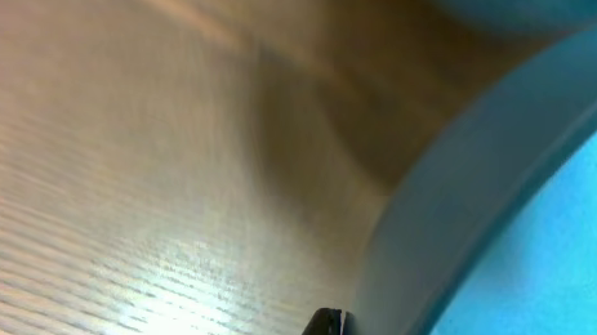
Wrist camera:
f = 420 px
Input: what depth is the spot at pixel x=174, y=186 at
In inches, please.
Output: 8.2 inches or so.
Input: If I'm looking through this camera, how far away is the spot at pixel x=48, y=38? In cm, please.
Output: Around 20.3 centimeters.
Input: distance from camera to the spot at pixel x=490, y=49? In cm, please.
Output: Roughly 22.5 centimeters.
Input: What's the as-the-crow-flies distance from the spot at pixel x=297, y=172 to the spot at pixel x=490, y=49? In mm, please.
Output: About 127 millimeters, straight-line.
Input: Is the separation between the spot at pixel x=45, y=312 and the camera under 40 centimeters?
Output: yes
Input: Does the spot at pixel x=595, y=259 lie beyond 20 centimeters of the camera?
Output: no
